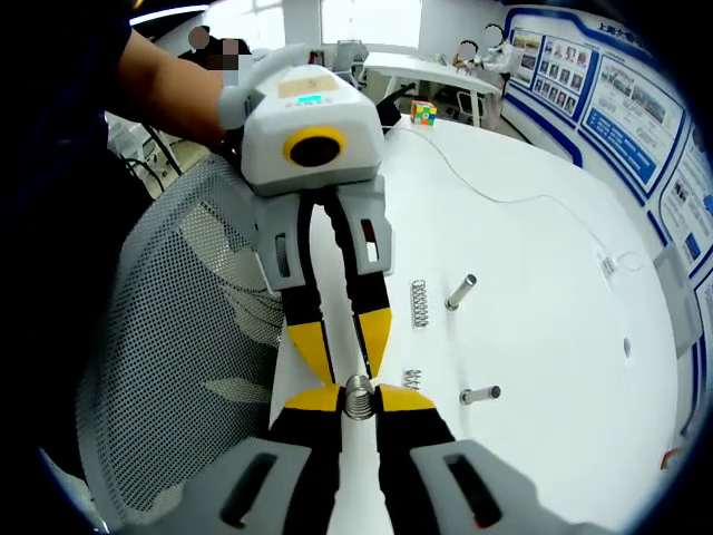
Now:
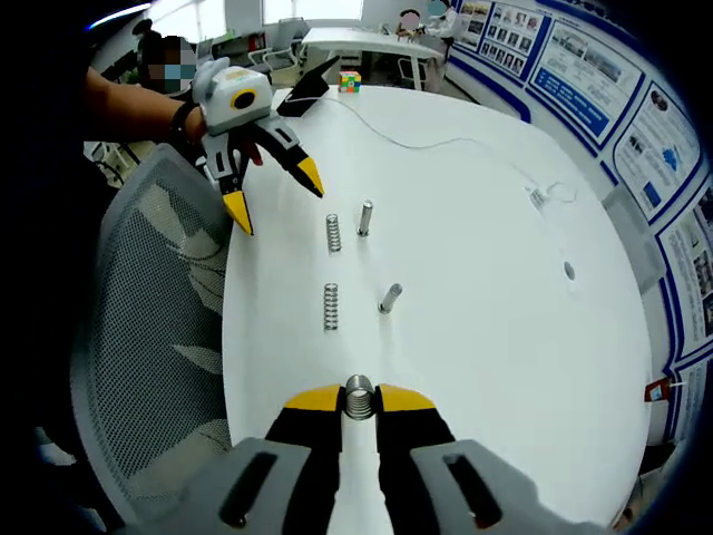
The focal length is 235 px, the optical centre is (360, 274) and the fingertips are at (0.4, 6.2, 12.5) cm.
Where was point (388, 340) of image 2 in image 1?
[465, 426]
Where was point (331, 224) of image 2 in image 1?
[416, 291]
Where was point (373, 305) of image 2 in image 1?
[456, 394]
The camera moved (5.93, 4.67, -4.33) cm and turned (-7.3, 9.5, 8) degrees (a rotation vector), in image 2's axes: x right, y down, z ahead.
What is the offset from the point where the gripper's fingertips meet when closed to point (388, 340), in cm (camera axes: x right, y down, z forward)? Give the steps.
In image 1: (465, 426)
Lens distortion: too large to triangulate
Depth by eye ≈ 25.6 cm
Right of the camera ≈ 3.1 cm
Down from the camera ≈ 7.4 cm
From the fingertips = (right, down, depth) - fingertips = (3.1, 7.4, 25.6) - (0.4, 6.2, 12.5) = (2.7, 1.2, 13.1) cm
Between the fingers? no
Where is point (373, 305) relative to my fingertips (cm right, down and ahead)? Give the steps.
In image 1: (456, 394)
Lens distortion: too large to triangulate
Depth by eye ≈ 27.1 cm
Right of the camera = (x - centre x) × depth / focal length = (373 - 360) × 27.1 / 235 = 1.5 cm
Down from the camera = (y - centre y) × depth / focal length = (305 - 274) × 27.1 / 235 = 3.6 cm
From the fingertips = (right, down, depth) - fingertips = (1.5, 3.6, 27.1) - (0.4, 6.2, 12.5) = (1.1, -2.6, 14.6) cm
Between the fingers? no
